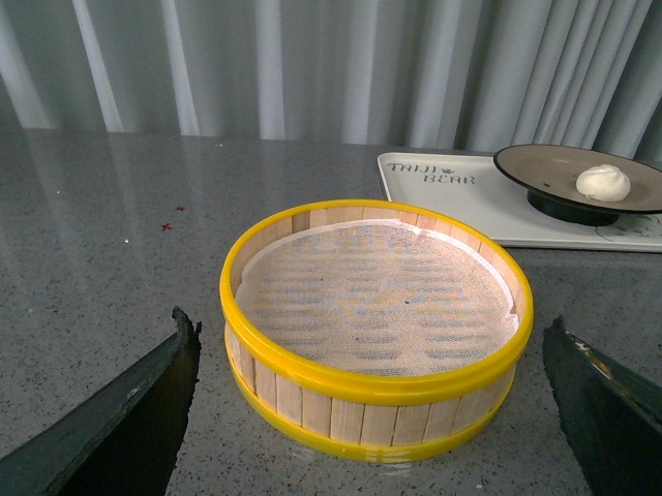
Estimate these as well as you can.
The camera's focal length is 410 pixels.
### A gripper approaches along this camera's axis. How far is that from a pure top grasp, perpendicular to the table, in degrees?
58

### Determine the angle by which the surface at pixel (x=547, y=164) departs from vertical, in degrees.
67

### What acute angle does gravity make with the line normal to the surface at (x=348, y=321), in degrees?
1

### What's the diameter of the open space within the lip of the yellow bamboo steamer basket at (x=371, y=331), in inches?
8

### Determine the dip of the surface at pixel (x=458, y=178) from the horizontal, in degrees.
1

